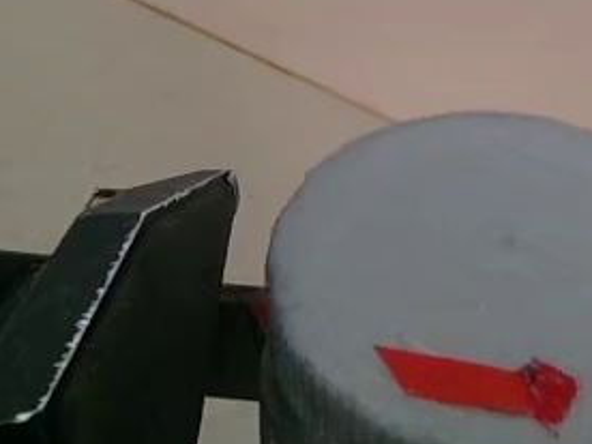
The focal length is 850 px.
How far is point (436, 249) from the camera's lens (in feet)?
0.255

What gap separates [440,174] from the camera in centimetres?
8.6

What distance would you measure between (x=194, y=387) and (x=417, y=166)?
3.1 cm

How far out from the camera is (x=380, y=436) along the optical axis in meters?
0.067

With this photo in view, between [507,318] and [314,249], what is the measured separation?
19 mm

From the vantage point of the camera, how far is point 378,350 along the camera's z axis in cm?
7.1

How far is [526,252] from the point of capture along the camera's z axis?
0.265 ft

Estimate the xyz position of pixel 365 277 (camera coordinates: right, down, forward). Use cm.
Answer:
(0.6, 0.5, 7.7)

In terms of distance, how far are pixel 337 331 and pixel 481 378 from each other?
13mm

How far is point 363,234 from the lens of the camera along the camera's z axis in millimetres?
81

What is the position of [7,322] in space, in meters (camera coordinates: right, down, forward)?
(-0.022, 0.007, 0.069)

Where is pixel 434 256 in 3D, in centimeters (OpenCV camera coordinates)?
(1.3, 0.3, 7.7)

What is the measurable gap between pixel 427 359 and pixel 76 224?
0.109 ft

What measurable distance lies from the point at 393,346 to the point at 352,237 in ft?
0.044

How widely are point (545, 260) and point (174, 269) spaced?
35mm

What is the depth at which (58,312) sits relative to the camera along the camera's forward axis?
0.226ft

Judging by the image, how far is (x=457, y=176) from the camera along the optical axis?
8.6 centimetres

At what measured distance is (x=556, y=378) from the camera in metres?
0.073
